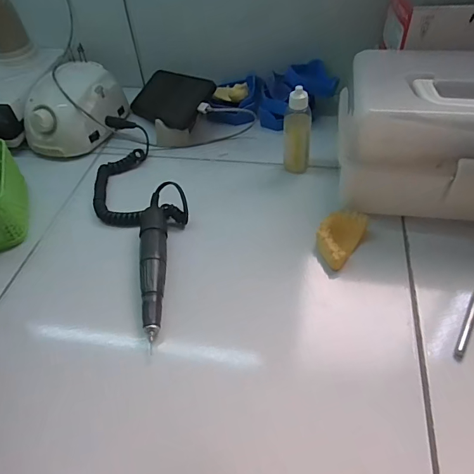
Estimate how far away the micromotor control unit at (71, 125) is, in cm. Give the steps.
Edges: (24, 109), (129, 109)
True size ≈ 15.0 cm
Size in the image = 129 − 24 = 105 px
Focal length ≈ 400 px
Distance from the camera = focal length × true size / size in the image = 400 × 15.0 / 105 = 57.1 cm
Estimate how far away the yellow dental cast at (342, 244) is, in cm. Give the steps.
Edges: (364, 214), (328, 267)
True size ≈ 6.7 cm
Size in the image = √((364 − 328)² + (267 − 214)²) = 64 px
Distance from the camera = focal length × true size / size in the image = 400 × 6.7 / 64 = 41.9 cm
